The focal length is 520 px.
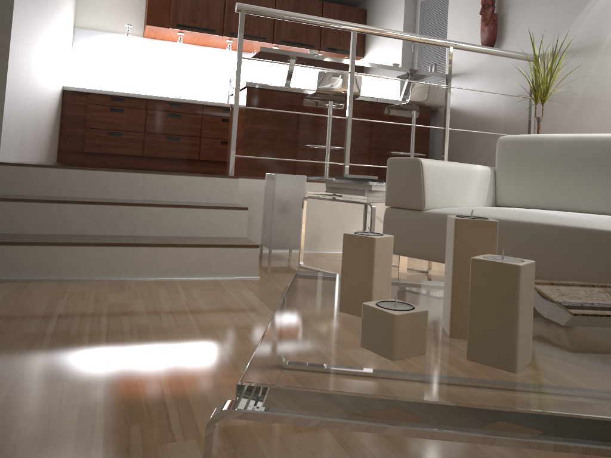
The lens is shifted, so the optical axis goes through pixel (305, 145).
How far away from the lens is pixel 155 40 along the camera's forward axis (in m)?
6.47

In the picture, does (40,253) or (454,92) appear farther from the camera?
(454,92)

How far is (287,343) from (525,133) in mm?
3726

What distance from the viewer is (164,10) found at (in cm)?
592

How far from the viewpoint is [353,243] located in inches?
35.5

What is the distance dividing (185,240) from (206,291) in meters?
0.39

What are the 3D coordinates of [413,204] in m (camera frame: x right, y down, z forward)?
(0.42, 0.23, 2.04)

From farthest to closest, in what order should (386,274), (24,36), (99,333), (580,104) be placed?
(580,104) → (24,36) → (99,333) → (386,274)

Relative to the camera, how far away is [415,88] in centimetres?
434

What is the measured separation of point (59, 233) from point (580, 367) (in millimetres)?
2188

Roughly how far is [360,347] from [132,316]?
1.16 m

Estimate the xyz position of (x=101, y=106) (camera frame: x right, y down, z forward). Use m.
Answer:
(-2.20, -0.42, 5.64)

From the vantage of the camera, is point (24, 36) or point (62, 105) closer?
point (24, 36)

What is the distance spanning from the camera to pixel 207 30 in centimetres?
608

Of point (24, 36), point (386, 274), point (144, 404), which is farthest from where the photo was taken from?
point (24, 36)

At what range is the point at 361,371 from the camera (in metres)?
0.64

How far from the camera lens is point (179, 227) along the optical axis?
2506 mm

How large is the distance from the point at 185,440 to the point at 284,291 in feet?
1.31

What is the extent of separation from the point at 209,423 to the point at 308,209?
8.84 feet

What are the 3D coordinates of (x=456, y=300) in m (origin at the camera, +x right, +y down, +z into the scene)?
(0.23, 0.24, 0.80)

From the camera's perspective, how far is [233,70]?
6.80 m

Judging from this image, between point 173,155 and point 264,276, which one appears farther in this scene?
point 173,155

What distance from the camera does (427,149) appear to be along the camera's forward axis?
16.7 ft
